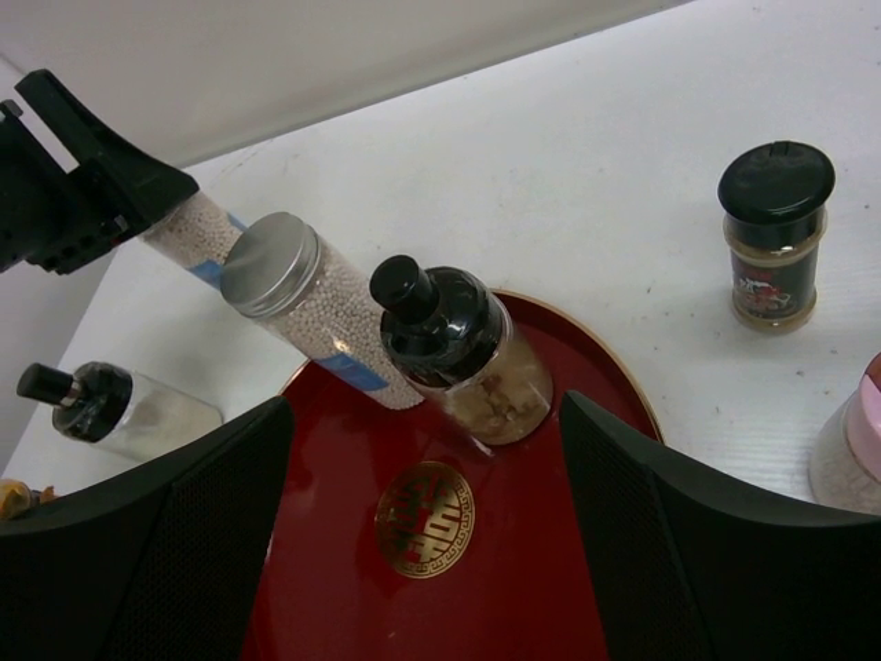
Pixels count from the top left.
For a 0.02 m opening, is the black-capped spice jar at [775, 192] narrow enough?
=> No.
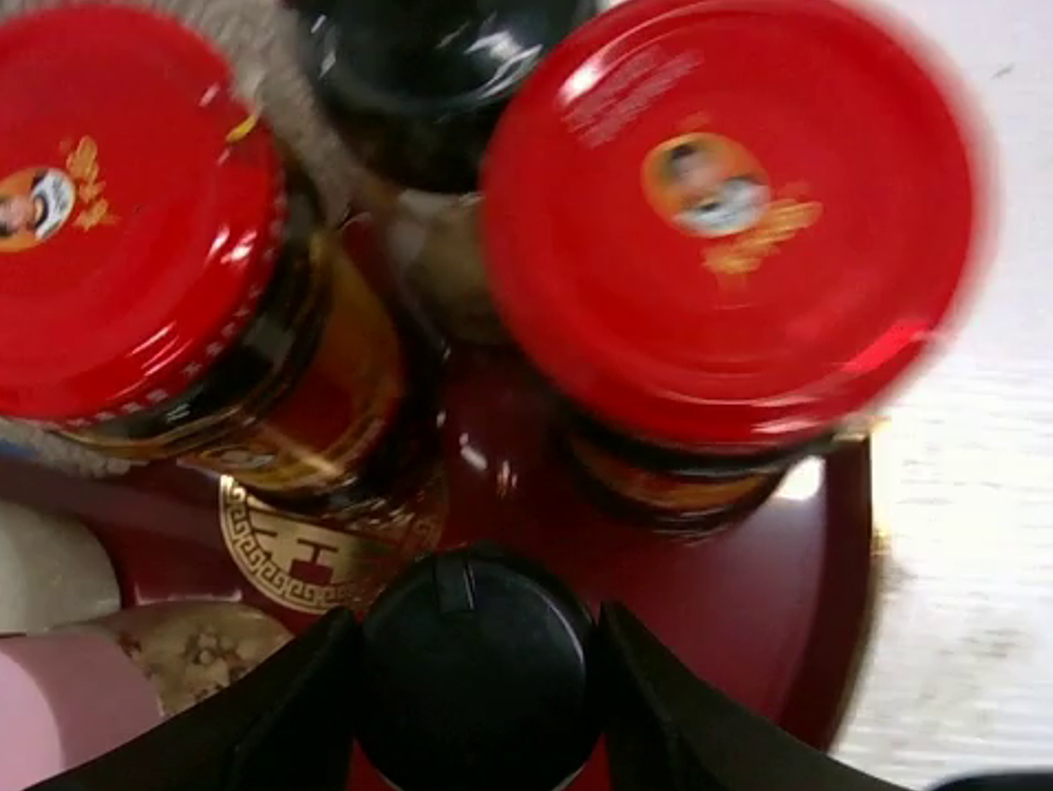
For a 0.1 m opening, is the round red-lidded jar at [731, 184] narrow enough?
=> Yes.
